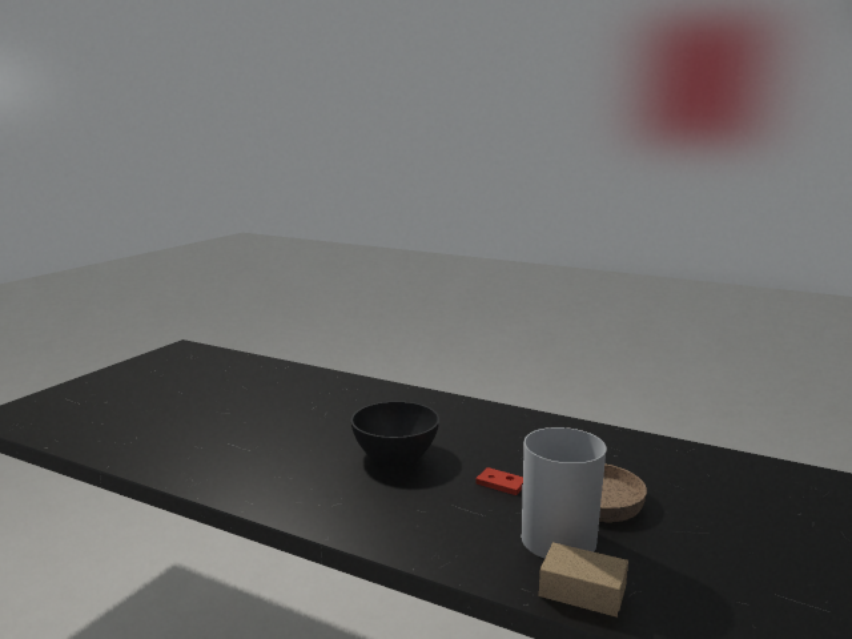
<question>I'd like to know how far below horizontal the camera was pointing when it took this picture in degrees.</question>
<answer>16 deg.</answer>
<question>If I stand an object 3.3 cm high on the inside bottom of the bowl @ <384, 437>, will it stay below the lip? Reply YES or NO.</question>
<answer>YES.</answer>
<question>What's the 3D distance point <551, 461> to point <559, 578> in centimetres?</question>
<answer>12.6 cm.</answer>
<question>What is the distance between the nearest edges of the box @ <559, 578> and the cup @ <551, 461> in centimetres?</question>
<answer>1.5 cm.</answer>
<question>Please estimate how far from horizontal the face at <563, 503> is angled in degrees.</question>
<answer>89 deg.</answer>
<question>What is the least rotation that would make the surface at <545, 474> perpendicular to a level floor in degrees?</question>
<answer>1 deg.</answer>
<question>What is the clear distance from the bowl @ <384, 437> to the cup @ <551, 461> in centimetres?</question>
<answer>19.8 cm.</answer>
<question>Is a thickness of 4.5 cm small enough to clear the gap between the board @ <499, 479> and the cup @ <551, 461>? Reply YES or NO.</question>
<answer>YES.</answer>
